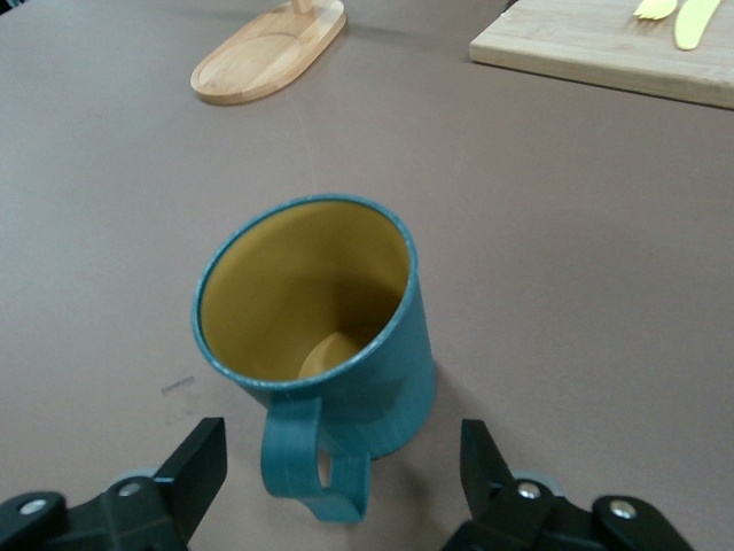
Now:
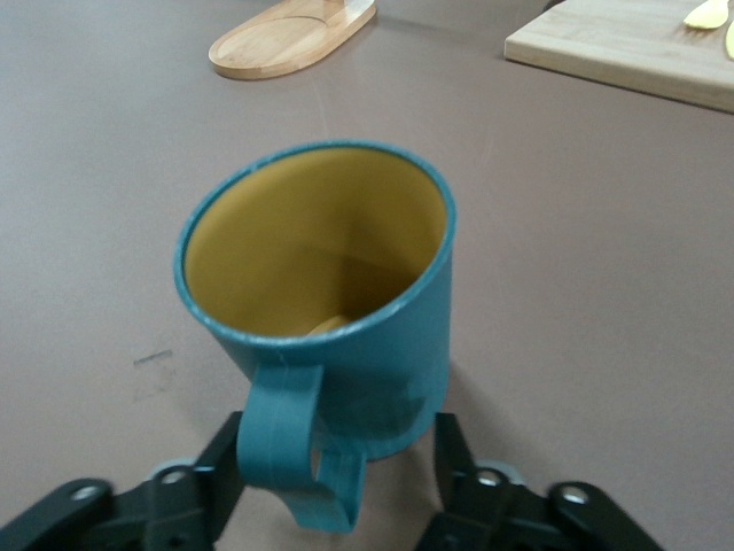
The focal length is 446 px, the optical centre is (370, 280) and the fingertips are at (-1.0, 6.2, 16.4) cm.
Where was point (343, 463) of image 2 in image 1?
[350, 464]
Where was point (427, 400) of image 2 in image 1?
[416, 405]
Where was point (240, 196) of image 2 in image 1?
[238, 254]
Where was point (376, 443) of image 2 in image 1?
[376, 445]
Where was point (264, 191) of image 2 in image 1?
[258, 245]
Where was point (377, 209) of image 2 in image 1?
[357, 246]
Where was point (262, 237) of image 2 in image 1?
[261, 281]
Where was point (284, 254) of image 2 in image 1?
[282, 289]
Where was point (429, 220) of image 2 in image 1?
[399, 255]
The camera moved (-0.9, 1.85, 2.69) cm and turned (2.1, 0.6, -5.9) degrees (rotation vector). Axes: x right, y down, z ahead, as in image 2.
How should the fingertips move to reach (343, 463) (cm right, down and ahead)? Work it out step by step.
In image 1: (350, 464)
Lens distortion: small
Corrected for the turn = (350, 464) rotated by (-2.1, -0.6, 5.9) degrees = (325, 480)
Shift in x = 325 − 343 = -18 px
Pixels from centre = 325 − 370 = -45 px
Depth = (focal length × move right − pixels from centre × move ahead) / shift = (446 × (-0.9) − (-45) × 2.69) / (-18) = (-401.4 − (-121.05)) / (-18) = -280.35 / (-18) = 15.6 cm
Right of the camera = (x − centre x) × depth / focal length = (343 − 370) × 15.6 / 446 = -0.9 cm
Down from the camera = (y − centre y) × depth / focal length = (463 − 280) × 15.6 / 446 = 6.4 cm
Offset = (right, down, depth) − fingertips = (-0.9, 6.4, 15.6) − (-1.0, 6.2, 16.4) = (0.1, 0.2, -0.8) cm
Between the fingers? yes
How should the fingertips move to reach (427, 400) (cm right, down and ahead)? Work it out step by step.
In image 1: (416, 405)
Lens distortion: small
Corrected for the turn = (416, 405) rotated by (-2.1, -0.6, 5.9) degrees = (398, 427)
Shift in x = 398 − 427 = -29 px
Pixels from centre = 398 − 370 = 28 px
Depth = (focal length × move right − pixels from centre × move ahead) / shift = (446 × (-0.9) − 28 × 2.69) / (-29) = (-401.4 − 75.32) / (-29) = -476.72 / (-29) = 16.4 cm
Right of the camera = (x − centre x) × depth / focal length = (427 − 370) × 16.4 / 446 = 2.1 cm
Down from the camera = (y − centre y) × depth / focal length = (400 − 280) × 16.4 / 446 = 4.4 cm
Offset = (right, down, depth) − fingertips = (2.1, 4.4, 16.4) − (-1.0, 6.2, 16.4) = (3.1, -1.8, 0.0) cm
Between the fingers? maybe
